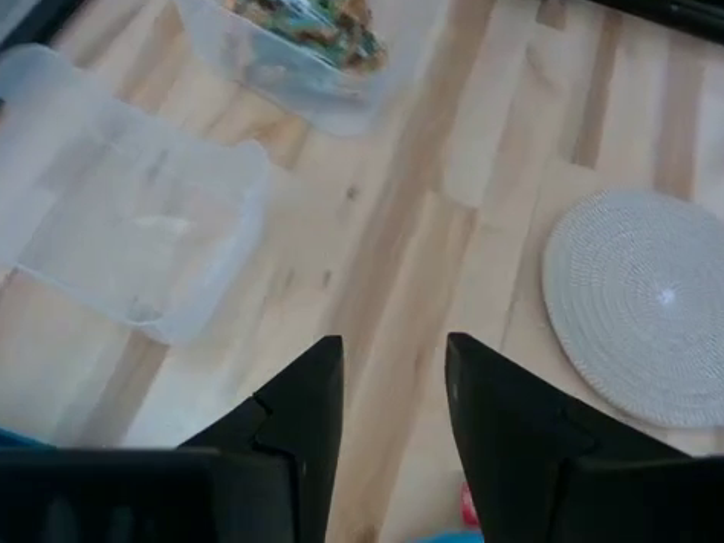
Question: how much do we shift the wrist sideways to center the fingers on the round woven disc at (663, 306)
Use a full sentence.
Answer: Lining my fingers up with the round woven disc at (663, 306) takes a sideways move of 0.232 meters right.

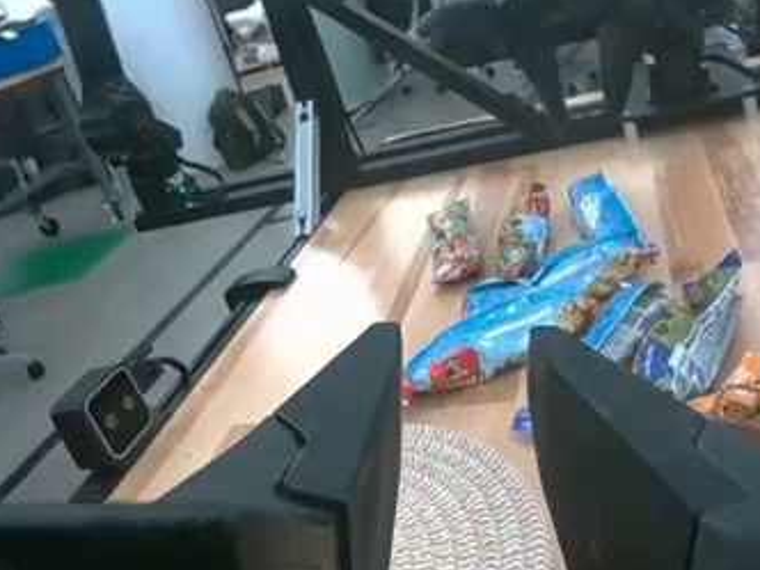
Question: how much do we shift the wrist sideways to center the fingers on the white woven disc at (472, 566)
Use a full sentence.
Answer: Lining my fingers up with the white woven disc at (472, 566) takes a sideways move of 0.019 meters right.

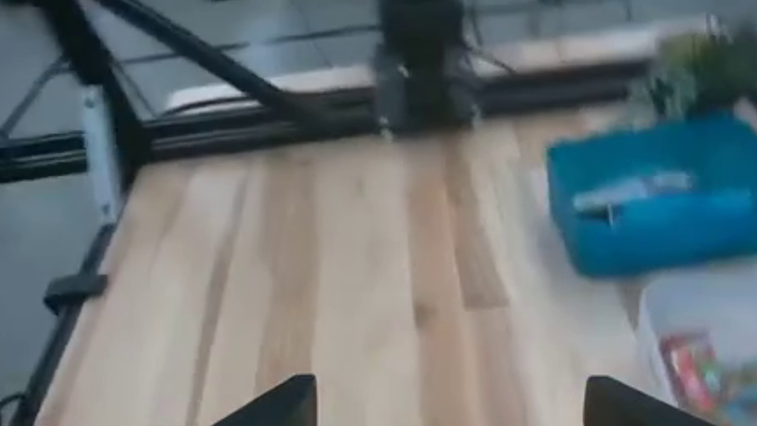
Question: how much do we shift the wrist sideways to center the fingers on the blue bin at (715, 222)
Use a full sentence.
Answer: Lining my fingers up with the blue bin at (715, 222) takes a sideways move of 0.246 meters right.

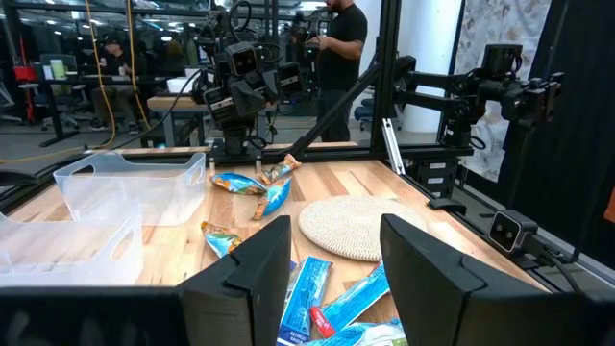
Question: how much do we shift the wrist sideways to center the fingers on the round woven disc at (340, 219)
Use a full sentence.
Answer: Lining my fingers up with the round woven disc at (340, 219) takes a sideways move of 0.037 meters right.

